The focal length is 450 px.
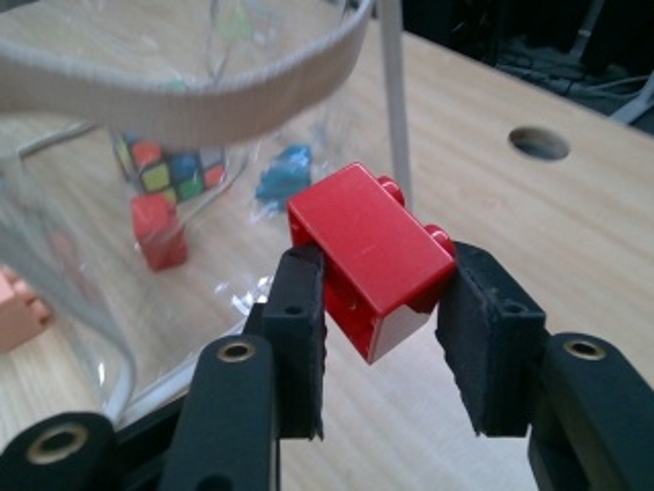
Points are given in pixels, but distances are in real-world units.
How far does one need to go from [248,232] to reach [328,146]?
10.8 centimetres

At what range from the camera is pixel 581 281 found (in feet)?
0.861

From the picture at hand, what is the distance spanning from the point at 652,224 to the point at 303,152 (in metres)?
0.246

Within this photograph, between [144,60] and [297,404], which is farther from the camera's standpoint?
[144,60]

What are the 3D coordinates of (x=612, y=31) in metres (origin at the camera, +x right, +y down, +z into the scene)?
(1.103, -0.827, 1.665)

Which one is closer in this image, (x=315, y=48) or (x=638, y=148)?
(x=315, y=48)

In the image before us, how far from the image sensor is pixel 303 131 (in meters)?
0.365

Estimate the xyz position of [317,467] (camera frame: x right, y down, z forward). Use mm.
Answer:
(-4, 96, 192)

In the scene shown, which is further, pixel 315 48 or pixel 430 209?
pixel 430 209

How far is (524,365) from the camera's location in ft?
0.226

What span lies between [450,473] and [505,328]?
6.03 inches

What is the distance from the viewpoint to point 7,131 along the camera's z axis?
359mm

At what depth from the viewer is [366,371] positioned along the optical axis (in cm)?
22.3

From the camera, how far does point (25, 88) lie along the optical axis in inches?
3.99

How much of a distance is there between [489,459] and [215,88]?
18.7 centimetres

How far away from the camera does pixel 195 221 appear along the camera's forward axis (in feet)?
0.958

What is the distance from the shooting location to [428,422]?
205 mm

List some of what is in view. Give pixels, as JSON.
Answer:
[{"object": "red brick", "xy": [372, 254]}]
